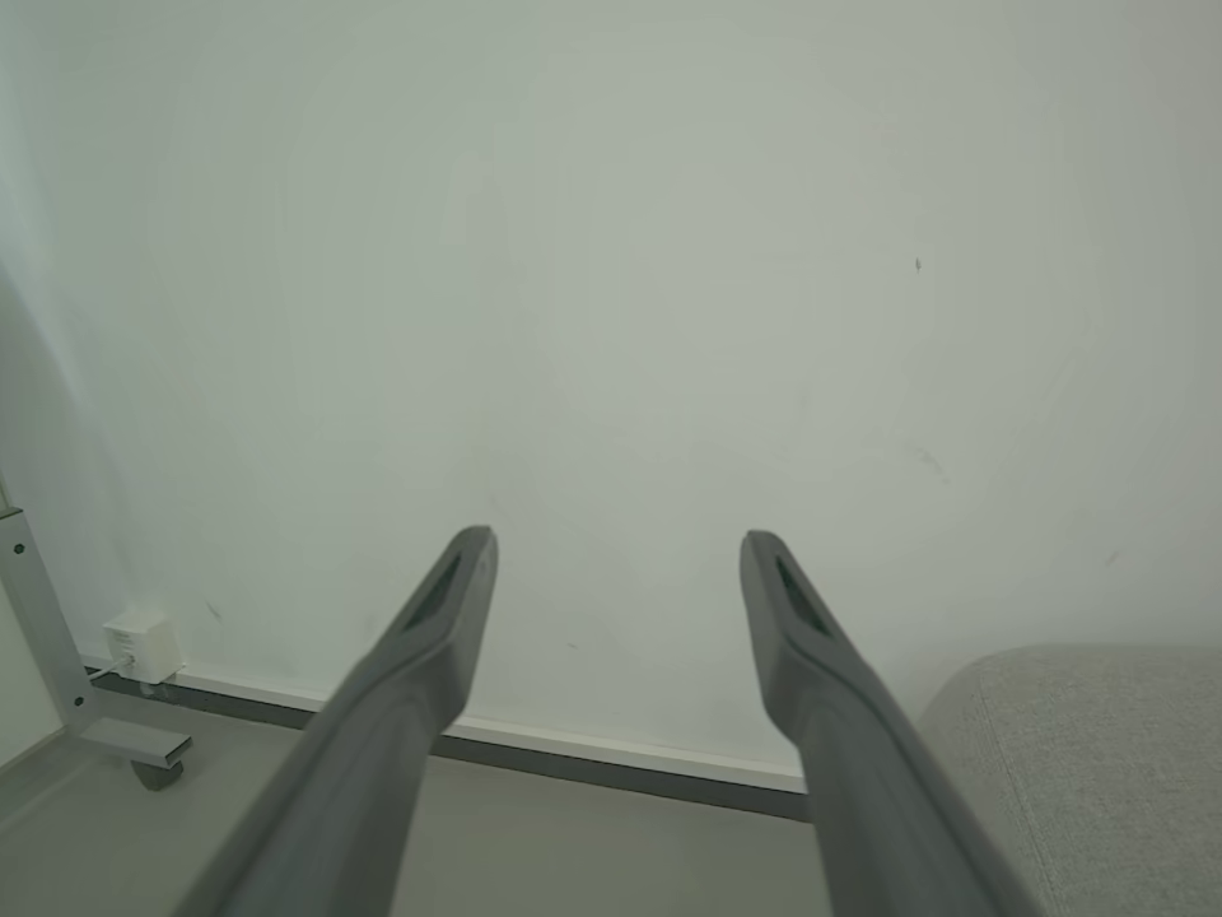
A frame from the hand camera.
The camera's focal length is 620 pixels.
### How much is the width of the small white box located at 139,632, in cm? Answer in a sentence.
The breadth of the small white box located at 139,632 is about 9.9 centimeters.

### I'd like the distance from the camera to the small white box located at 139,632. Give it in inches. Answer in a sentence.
From the viewpoint of this photo, the small white box located at 139,632 is 34.8 inches away.

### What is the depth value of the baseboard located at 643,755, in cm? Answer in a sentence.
The estimated depth of the baseboard located at 643,755 from the camera is 74.3 centimeters.

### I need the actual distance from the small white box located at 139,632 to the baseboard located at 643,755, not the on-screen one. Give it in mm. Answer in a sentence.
Measured in 3D, the distance from the small white box located at 139,632 to the baseboard located at 643,755 is 748 millimeters.

